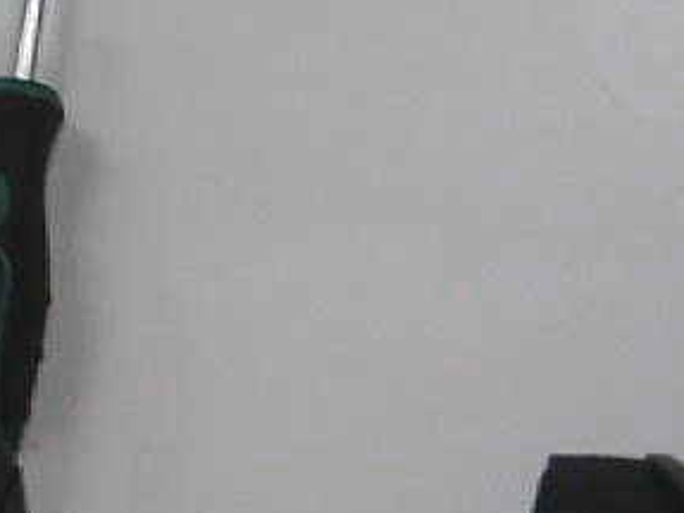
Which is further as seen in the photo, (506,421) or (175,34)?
(175,34)

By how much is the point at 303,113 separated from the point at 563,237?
0.267ft

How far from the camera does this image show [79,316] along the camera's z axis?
324 mm

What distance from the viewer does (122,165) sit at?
33.4 cm

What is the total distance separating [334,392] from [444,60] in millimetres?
102

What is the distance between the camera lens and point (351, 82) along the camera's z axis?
13.49 inches

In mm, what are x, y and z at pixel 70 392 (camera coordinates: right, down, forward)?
(-73, 37, 319)

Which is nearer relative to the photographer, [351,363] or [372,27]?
[351,363]

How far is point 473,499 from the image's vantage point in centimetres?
31.5

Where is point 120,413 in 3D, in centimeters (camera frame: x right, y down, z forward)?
(-6.0, 4.2, 31.8)

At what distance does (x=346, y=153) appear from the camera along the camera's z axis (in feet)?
1.106

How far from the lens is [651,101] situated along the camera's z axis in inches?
13.53

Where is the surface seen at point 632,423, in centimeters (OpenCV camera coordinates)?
(7.7, 4.4, 32.1)

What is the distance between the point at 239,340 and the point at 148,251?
0.036 m

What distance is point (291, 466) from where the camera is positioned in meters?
0.316

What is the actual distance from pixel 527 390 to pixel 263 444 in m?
0.073

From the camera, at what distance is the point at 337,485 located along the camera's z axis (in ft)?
1.034

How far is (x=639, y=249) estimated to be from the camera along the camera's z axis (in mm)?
333

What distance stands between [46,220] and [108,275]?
0.92 inches

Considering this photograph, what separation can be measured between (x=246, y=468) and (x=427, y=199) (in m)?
0.090
